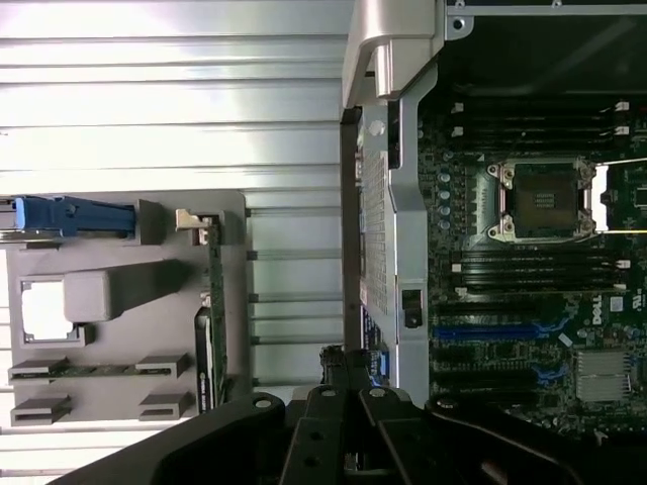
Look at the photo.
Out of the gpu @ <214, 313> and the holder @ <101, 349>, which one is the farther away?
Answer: holder
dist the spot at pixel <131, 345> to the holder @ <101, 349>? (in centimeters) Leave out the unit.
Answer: 2.8
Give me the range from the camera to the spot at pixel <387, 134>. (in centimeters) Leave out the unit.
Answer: 21.5
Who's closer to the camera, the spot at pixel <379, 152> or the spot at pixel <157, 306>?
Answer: spot at pixel <379, 152>
